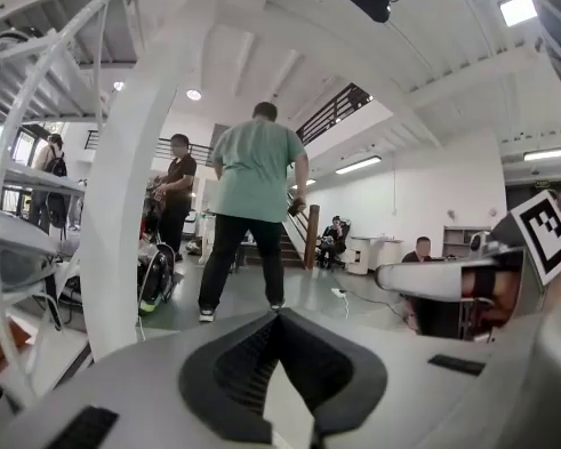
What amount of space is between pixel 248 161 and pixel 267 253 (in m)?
0.632

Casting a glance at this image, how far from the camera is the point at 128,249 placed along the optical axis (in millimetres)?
642

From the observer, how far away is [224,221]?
1056 mm

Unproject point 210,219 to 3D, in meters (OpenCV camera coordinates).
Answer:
(-1.021, -0.070, 2.406)

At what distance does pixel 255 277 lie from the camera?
2060 millimetres

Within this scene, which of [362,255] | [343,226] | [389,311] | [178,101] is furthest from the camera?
[178,101]

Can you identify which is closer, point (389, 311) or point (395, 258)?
point (389, 311)

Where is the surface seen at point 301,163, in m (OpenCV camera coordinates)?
(0.140, -0.407, 1.121)

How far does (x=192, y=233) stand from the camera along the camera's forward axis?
4462 mm

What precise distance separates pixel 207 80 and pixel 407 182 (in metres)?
5.970

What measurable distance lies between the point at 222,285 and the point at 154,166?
5.589m

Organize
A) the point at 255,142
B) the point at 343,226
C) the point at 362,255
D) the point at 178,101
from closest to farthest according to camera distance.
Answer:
the point at 255,142, the point at 362,255, the point at 343,226, the point at 178,101

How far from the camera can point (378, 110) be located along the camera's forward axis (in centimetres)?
194.2

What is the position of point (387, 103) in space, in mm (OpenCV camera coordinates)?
(1243, -1388, 1573)

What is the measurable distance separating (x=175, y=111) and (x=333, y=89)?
5.225 m

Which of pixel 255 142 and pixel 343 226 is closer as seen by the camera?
pixel 255 142

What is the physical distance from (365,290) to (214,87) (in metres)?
6.626

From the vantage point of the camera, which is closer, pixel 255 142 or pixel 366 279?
pixel 255 142

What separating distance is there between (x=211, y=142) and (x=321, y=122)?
3.815 meters

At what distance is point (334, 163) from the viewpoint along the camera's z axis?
3.824m

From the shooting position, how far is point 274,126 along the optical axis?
1.087 m

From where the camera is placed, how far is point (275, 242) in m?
1.195

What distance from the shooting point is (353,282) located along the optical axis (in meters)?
2.370
